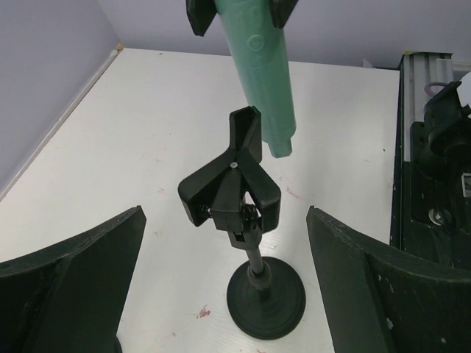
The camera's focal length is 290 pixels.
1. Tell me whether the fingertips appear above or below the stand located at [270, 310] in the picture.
Above.
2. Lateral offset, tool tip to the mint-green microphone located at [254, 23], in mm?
Right 15 millimetres.
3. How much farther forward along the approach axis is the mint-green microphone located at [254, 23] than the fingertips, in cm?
About 7 centimetres.
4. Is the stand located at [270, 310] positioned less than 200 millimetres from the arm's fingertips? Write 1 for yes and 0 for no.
0
